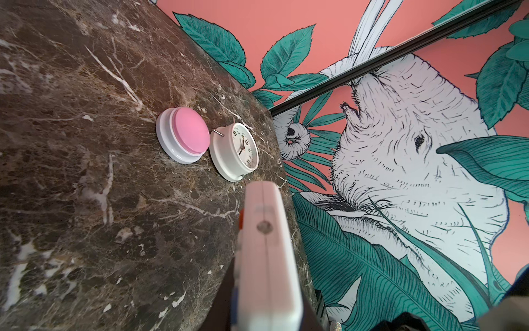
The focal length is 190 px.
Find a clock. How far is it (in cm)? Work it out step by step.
Pixel: (232, 143)
Edge pixels: (225, 127), (242, 176)
Size in the image = √((242 − 225)² + (176 − 127)²) = 52 px
True size ≈ 9.7 cm
Distance from the camera = focal length × true size / size in the image = 190 × 9.7 / 52 = 35.4 cm
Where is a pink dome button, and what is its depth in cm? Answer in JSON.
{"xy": [190, 128], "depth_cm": 28.5}
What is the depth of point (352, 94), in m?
0.76
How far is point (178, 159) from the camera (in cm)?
28.0
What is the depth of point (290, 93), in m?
0.80
